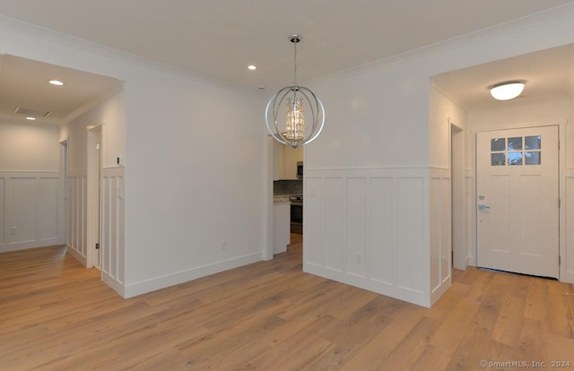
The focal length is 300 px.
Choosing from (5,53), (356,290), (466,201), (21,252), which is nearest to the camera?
(5,53)

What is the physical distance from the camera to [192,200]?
3.94 m

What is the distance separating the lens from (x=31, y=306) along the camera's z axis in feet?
10.3

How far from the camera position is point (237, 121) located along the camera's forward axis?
4477mm

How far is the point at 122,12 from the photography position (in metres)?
2.42

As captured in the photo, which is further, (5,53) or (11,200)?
(11,200)

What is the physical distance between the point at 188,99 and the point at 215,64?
631 millimetres

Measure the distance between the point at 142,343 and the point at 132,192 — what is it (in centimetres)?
164

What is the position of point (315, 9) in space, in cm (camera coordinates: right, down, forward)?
(23, -142, 238)

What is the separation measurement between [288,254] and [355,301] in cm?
217

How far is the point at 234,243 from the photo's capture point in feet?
14.7

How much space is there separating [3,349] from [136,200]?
1.64 m

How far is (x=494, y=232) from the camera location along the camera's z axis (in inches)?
171

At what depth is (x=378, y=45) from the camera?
3021 millimetres

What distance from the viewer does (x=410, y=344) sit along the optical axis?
8.01 feet

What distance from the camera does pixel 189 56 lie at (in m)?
3.31

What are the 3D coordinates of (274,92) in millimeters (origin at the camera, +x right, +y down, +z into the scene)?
(-185, -1422, 4547)

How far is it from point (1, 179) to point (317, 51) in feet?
20.5

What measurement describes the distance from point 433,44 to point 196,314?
3.59m

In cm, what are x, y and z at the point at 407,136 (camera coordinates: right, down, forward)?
(133, -54, 328)

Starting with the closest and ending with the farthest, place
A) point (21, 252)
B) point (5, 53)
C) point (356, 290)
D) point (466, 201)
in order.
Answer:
point (5, 53)
point (356, 290)
point (466, 201)
point (21, 252)

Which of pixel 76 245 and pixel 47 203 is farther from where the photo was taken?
pixel 47 203

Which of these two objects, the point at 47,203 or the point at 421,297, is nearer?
the point at 421,297
